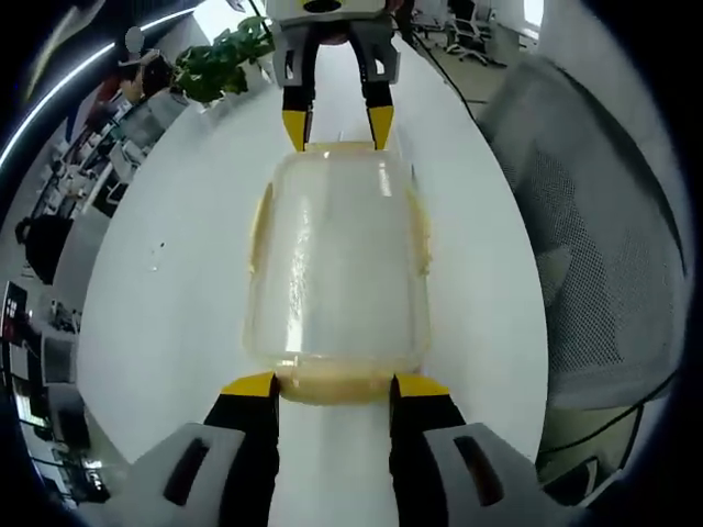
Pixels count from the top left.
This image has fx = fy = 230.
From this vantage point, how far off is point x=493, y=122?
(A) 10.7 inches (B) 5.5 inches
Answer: (A) 10.7 inches
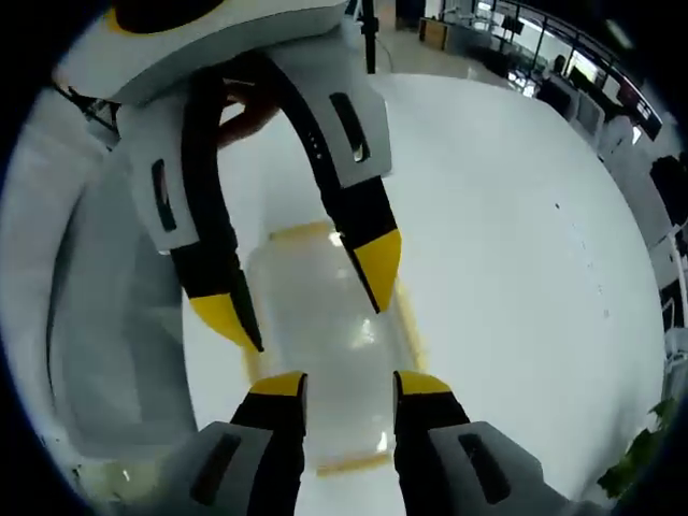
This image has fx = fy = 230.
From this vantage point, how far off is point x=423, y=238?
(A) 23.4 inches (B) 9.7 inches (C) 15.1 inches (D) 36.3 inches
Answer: (B) 9.7 inches
